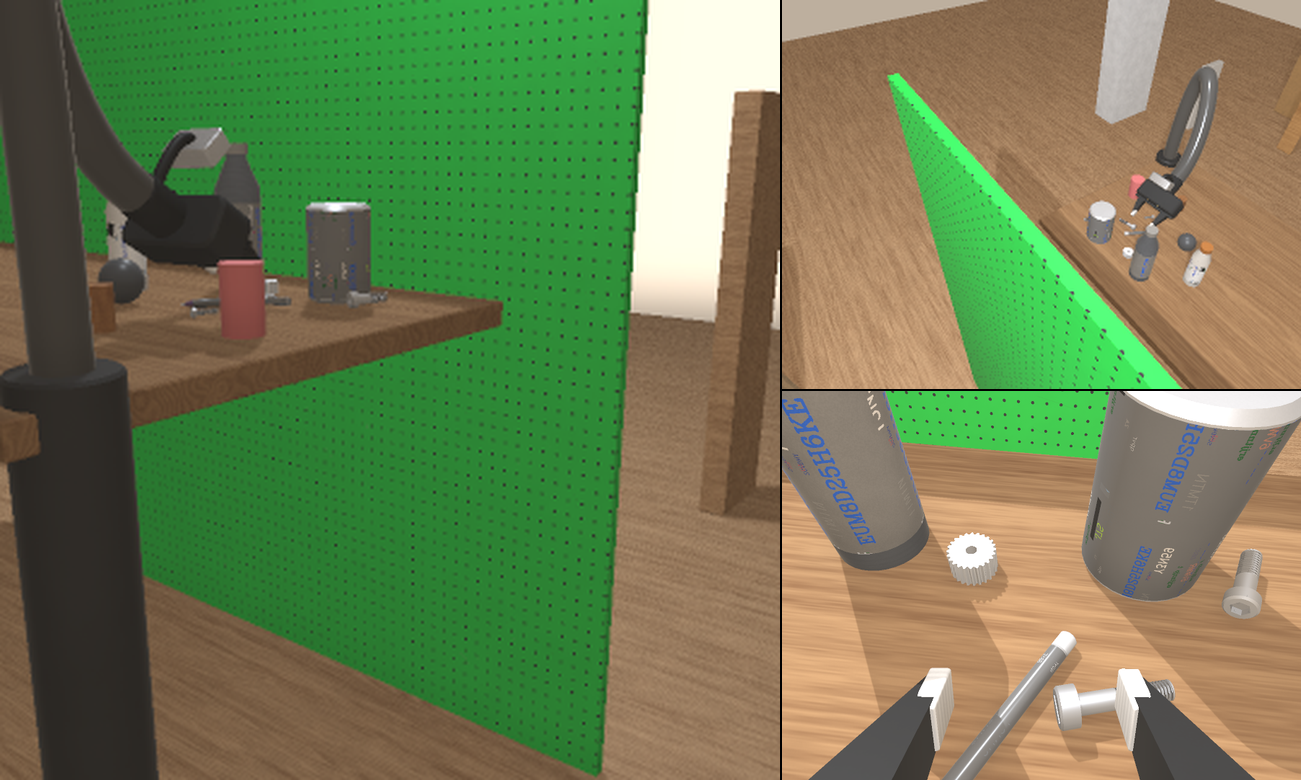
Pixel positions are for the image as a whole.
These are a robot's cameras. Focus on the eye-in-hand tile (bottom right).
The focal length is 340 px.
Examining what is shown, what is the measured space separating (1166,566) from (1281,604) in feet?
0.287

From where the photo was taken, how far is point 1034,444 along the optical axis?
0.610 m

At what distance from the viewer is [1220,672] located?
173 mm

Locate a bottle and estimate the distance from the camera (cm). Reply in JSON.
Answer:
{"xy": [853, 475], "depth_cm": 15.6}

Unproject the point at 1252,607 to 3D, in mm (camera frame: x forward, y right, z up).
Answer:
(181, 112, -12)

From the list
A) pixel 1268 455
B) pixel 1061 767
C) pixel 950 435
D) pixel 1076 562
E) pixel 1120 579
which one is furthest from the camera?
pixel 950 435

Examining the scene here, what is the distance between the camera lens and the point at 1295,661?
0.584 feet

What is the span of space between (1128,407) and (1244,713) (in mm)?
146

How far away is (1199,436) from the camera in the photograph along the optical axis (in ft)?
0.379

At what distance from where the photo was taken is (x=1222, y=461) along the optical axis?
0.121m

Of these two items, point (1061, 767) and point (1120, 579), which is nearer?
point (1061, 767)

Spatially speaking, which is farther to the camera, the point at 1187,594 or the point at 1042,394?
the point at 1042,394

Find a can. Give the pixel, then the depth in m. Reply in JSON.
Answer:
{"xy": [1177, 482], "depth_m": 0.131}

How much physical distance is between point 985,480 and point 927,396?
0.405 m

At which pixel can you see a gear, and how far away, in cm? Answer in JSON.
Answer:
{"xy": [974, 563], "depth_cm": 19.0}

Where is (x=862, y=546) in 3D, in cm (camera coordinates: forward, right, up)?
(18.8, -9.9, 2.1)

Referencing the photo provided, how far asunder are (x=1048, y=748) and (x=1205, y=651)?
96 mm

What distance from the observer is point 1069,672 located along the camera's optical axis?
0.559 feet

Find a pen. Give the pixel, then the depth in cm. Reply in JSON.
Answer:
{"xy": [1011, 710], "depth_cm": 14.9}

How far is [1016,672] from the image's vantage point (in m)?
0.169

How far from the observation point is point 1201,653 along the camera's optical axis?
0.179 m

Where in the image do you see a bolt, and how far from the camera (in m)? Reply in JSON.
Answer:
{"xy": [1092, 702], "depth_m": 0.147}
